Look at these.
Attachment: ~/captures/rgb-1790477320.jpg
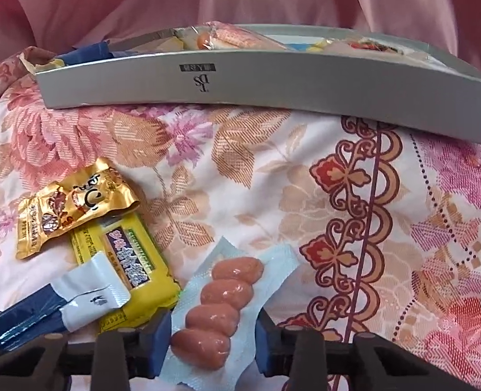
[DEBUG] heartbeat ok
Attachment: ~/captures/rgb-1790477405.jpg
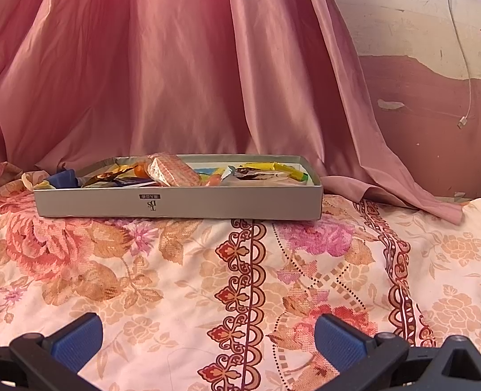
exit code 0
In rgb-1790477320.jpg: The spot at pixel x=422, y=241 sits seven inches from the camera.
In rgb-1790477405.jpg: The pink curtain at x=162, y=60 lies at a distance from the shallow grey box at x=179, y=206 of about fourteen inches.
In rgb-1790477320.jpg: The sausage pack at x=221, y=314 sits five inches from the camera.
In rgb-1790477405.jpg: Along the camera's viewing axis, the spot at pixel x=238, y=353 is ten inches out.
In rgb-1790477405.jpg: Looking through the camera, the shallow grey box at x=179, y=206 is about fourteen inches away.
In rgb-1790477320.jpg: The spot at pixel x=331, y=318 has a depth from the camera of six inches.
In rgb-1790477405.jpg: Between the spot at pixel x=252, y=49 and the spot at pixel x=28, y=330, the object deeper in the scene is the spot at pixel x=252, y=49.
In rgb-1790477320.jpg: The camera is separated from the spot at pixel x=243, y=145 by eight inches.
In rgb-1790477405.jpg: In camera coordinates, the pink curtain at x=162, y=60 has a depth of twenty-two inches.
